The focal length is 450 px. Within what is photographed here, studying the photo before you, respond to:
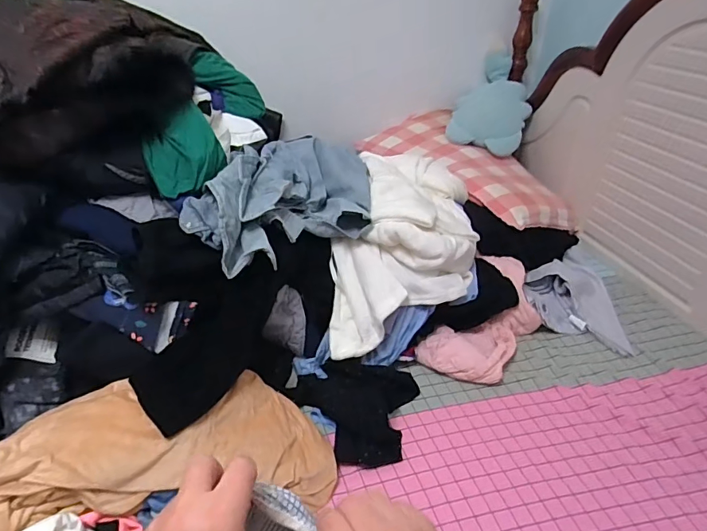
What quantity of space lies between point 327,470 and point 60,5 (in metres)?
1.035

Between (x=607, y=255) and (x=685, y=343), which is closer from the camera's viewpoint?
(x=685, y=343)

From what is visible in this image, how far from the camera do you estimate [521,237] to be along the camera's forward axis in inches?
48.66

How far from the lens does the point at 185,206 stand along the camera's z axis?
783 millimetres

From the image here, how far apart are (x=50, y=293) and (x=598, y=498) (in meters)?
0.986

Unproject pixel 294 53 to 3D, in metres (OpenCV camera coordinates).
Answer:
(-0.239, -0.856, 1.819)

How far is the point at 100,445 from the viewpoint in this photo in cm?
64.3

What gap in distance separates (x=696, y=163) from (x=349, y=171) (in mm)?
877

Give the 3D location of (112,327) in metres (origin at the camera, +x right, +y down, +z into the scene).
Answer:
(-0.405, 0.104, 0.758)

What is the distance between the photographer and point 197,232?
785 mm

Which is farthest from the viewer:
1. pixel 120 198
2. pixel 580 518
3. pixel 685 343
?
pixel 685 343

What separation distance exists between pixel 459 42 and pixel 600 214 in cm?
78.4

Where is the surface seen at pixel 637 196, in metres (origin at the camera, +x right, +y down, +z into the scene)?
(0.829, -0.201, 1.317)

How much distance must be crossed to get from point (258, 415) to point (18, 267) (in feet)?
1.505

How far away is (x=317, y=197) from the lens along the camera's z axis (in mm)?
1012

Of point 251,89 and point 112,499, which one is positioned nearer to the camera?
point 112,499

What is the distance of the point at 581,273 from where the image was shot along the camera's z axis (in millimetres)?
1247

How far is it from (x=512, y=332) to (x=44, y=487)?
95.6cm

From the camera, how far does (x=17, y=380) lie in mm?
767

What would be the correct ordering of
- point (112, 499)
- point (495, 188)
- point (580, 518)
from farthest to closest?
point (495, 188), point (580, 518), point (112, 499)

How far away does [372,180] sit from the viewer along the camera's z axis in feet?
3.673

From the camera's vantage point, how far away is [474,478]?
2.600 feet

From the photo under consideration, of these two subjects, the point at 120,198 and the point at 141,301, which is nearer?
the point at 141,301
